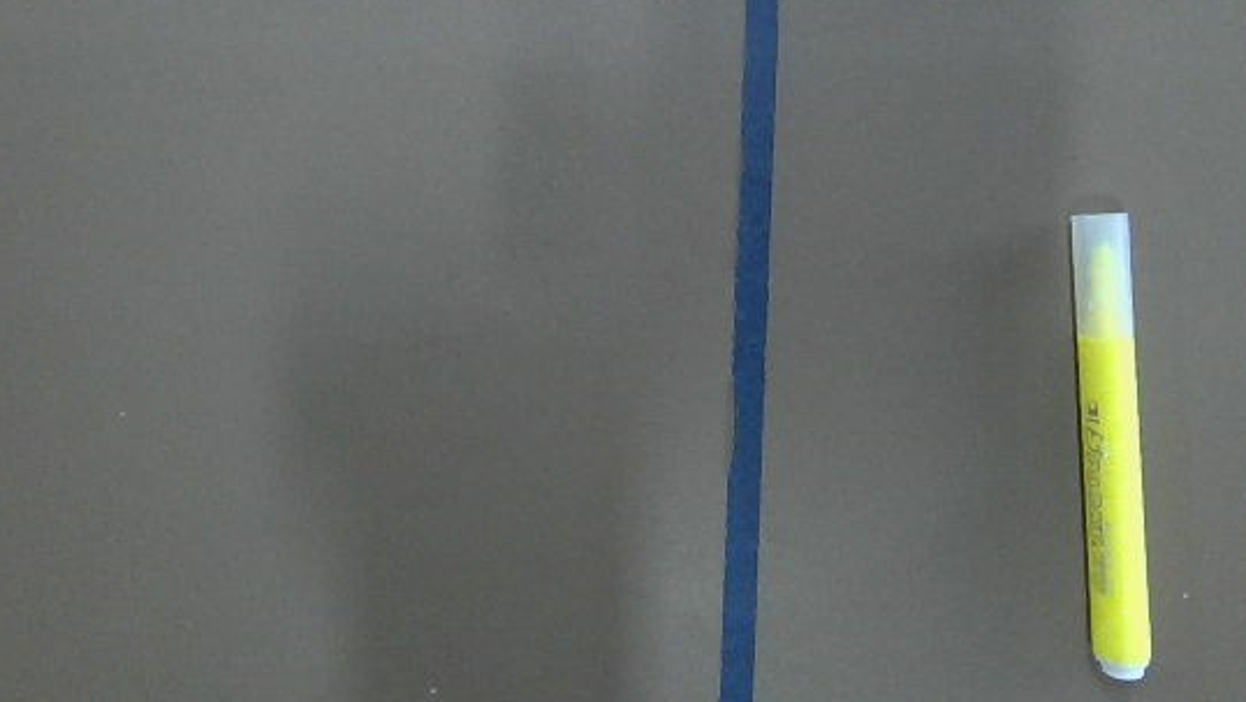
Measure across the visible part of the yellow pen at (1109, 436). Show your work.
True size ~ 13.5 cm
Endpoints: (1098, 213), (1122, 680)
Size in the image = sqrt((1122 - 1098)**2 + (680 - 213)**2) = 468 px
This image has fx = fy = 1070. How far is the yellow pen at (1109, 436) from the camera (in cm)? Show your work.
Distance = focal length * true size / size in the image = 1070 * 13.5 / 468 = 30.9 cm
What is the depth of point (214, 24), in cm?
33.8
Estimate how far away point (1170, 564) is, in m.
0.314
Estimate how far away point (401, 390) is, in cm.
33.3
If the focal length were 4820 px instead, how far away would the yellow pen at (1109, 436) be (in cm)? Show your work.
Distance = focal length * true size / size in the image = 4820 * 13.5 / 468 = 139.0 cm
